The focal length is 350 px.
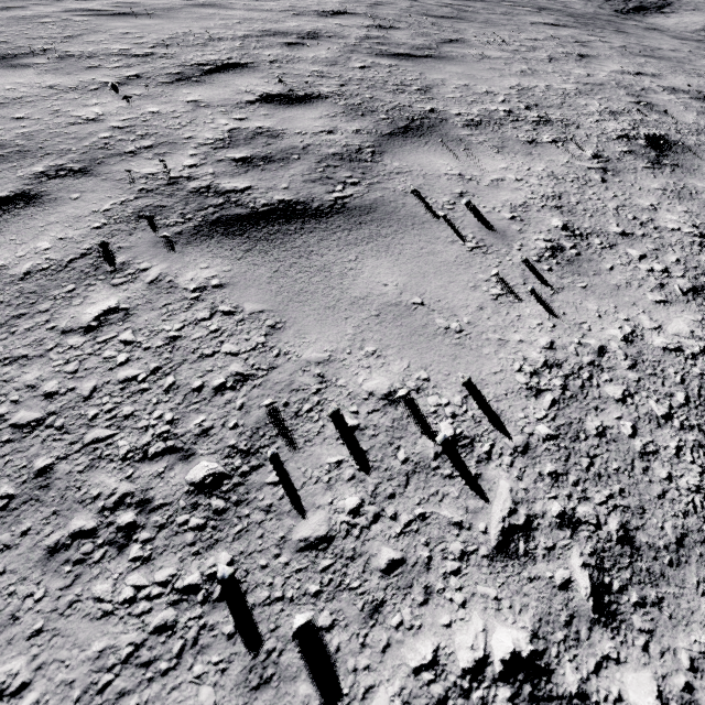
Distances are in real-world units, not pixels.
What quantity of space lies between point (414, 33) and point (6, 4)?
5.93 meters

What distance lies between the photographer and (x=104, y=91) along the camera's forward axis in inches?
116

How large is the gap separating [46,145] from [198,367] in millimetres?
2215

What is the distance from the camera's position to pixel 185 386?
1.21 metres

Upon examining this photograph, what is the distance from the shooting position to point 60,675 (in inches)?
29.7

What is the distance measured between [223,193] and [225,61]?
2.78 metres

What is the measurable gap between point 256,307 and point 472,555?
45.3 inches

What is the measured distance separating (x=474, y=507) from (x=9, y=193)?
2.69 m

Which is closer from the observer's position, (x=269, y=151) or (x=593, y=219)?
(x=593, y=219)

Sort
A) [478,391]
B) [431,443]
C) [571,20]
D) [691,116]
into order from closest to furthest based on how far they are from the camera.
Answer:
[431,443]
[478,391]
[691,116]
[571,20]

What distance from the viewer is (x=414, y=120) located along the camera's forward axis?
3.02 meters

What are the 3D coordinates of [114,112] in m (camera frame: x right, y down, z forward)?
(-1.81, -1.81, 2.67)

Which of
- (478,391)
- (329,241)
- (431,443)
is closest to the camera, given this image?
(431,443)

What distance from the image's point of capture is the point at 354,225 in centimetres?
191

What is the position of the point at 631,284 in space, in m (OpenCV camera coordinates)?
(1.37, -0.33, 1.73)

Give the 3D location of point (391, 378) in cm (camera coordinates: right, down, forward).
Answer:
(14, 9, 128)

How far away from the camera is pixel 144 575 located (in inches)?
34.4

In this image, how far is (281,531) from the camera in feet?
3.12

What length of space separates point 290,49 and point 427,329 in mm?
4553

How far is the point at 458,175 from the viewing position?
2.39 m

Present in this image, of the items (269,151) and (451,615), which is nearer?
(451,615)

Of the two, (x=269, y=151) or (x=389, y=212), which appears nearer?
(x=389, y=212)

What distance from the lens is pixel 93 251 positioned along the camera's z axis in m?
1.63
